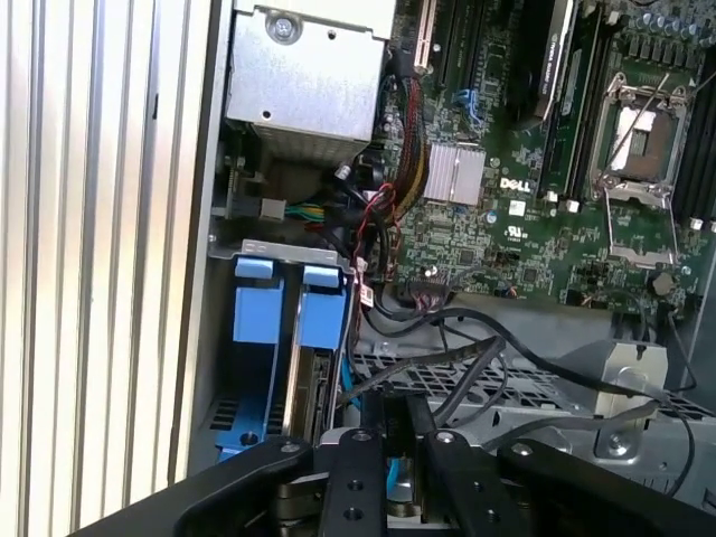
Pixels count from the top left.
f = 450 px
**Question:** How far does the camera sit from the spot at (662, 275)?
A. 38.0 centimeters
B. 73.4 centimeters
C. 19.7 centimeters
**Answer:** A

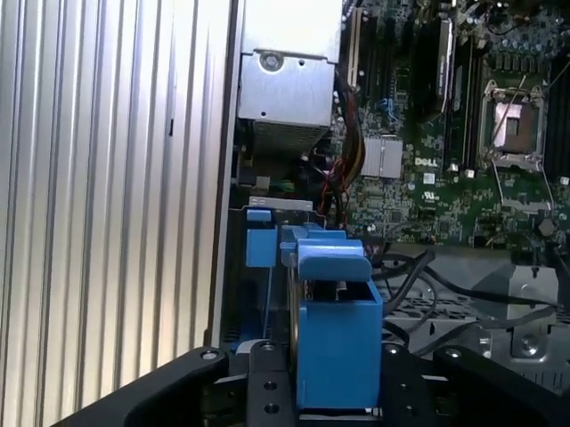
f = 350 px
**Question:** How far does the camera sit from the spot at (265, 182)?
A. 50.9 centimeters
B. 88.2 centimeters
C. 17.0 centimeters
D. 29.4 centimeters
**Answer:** D

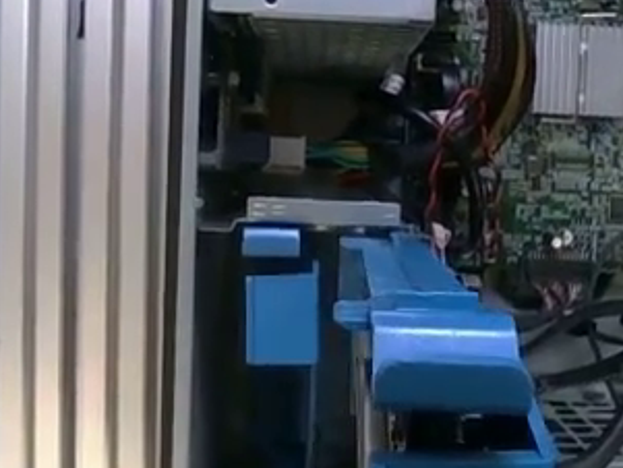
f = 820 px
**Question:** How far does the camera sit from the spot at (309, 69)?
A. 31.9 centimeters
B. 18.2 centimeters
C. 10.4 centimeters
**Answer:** A

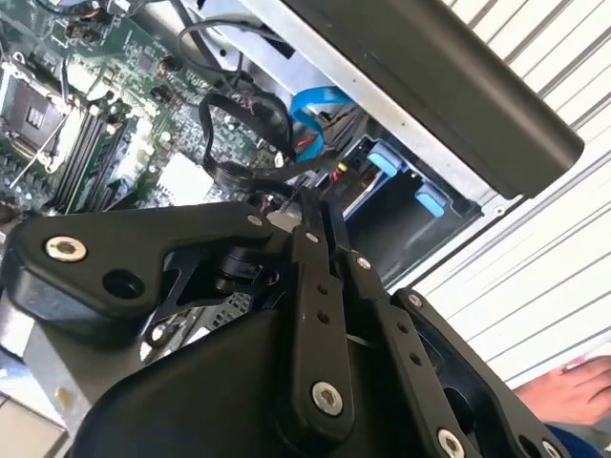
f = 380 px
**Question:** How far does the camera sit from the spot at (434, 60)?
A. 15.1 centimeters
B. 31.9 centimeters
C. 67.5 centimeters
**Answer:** A

